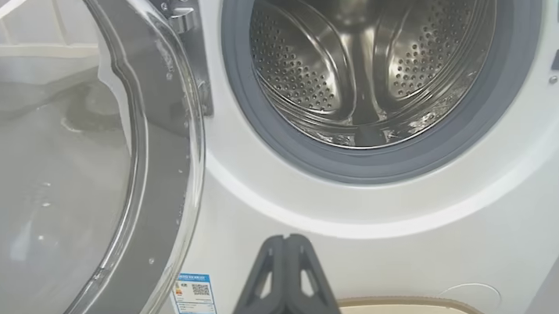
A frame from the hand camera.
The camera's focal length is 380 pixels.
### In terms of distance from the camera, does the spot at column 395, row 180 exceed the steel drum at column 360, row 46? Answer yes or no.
no

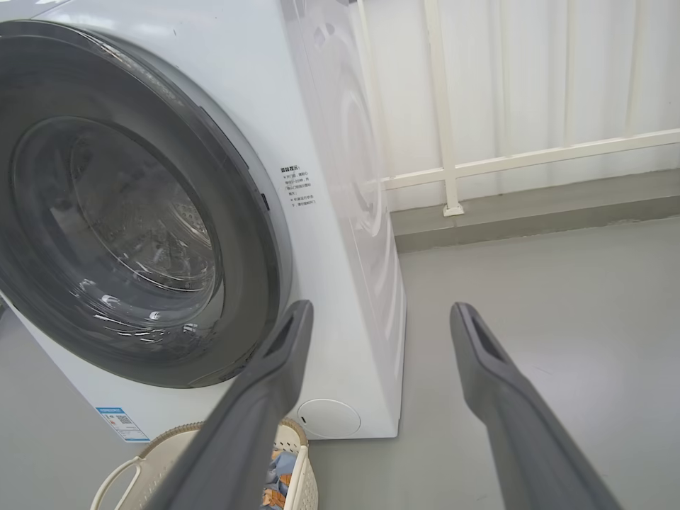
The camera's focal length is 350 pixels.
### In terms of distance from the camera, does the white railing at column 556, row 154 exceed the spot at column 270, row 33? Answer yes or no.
yes

